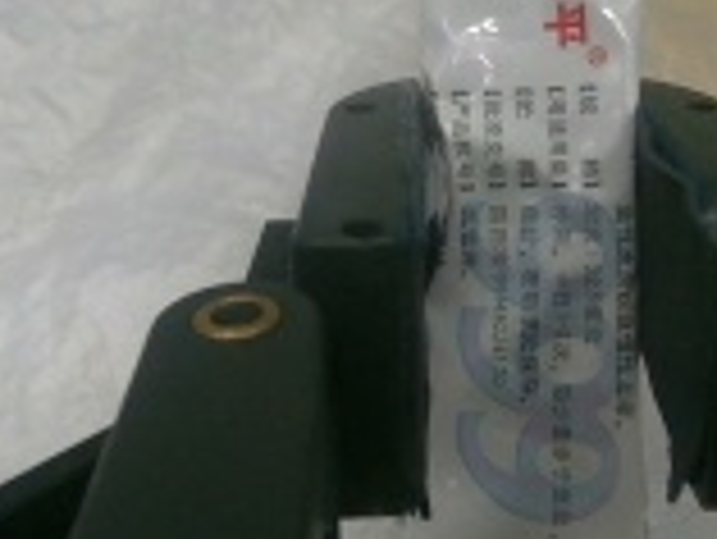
Hey, which is nearer the camera, the point at (248, 52) or the point at (47, 367)? The point at (47, 367).
Now find how far the point at (504, 203) is from the point at (248, 52). Roughly is fine. 8 cm.
Tell me how far into the scene the point at (568, 194) sits, measured from the camera. Roughly is fine. 9 cm.
